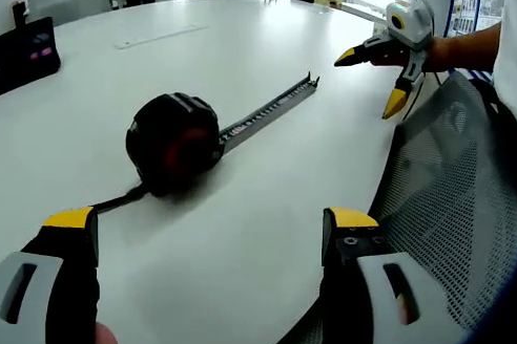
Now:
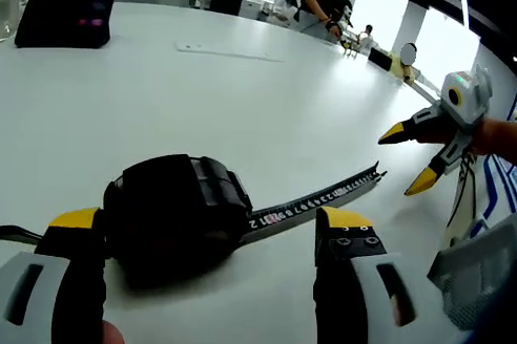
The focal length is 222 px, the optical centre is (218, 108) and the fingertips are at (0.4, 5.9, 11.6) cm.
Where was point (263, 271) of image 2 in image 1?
[243, 167]
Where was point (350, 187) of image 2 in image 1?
[291, 95]
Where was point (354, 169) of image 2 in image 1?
[293, 84]
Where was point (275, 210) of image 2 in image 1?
[238, 124]
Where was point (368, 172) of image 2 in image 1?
[304, 81]
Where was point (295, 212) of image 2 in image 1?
[253, 121]
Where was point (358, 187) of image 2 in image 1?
[298, 94]
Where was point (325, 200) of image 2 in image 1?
[273, 109]
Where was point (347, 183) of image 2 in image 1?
[288, 92]
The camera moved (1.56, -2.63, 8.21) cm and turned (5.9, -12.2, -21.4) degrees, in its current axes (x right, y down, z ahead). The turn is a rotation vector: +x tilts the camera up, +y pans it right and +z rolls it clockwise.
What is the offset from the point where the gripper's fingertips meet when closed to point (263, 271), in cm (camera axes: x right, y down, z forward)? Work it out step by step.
Same point in image 1: (243, 167)
Lens distortion: too large to triangulate
Depth by eye ≈ 13.8 cm
Right of the camera ≈ 3.5 cm
Down from the camera ≈ 12.8 cm
From the fingertips = (right, down, depth) - fingertips = (3.5, 12.8, 13.8) - (0.4, 5.9, 11.6) = (3.1, 6.9, 2.2) cm
Between the fingers? no
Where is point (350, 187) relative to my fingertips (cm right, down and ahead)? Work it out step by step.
Same point in image 1: (291, 95)
Lens distortion: too large to triangulate
Depth by eye ≈ 22.4 cm
Right of the camera ≈ 16.1 cm
Down from the camera ≈ 9.6 cm
From the fingertips = (right, down, depth) - fingertips = (16.1, 9.6, 22.4) - (0.4, 5.9, 11.6) = (15.7, 3.7, 10.8) cm
Between the fingers? no
